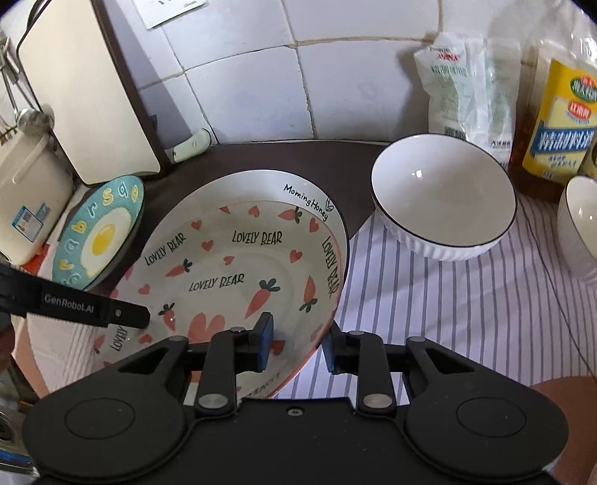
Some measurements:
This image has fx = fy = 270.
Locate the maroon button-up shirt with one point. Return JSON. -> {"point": null}
Find how much deeper the striped cloth at (448, 317) is than the spot at (210, 356) in this image. Measure in mm. Return JSON. -> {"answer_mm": 106}
Locate a cutting board with one point. Return JSON. -> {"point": [86, 93]}
The spot at (489, 337) or the ribbed white bowl at (443, 201), which one's closer? Return JSON. -> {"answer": "spot at (489, 337)"}
In terms of distance to the camera, which is greater: the teal fried-egg plate or the spot at (433, 150)? Return JSON. -> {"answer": "teal fried-egg plate"}
How far off is the spot at (349, 72) from whoever took this picture, in mm? Return JSON. -> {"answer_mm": 234}
Who is nearer to the camera, the spot at (326, 40) or the spot at (124, 309)? Return JSON. -> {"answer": "spot at (124, 309)"}
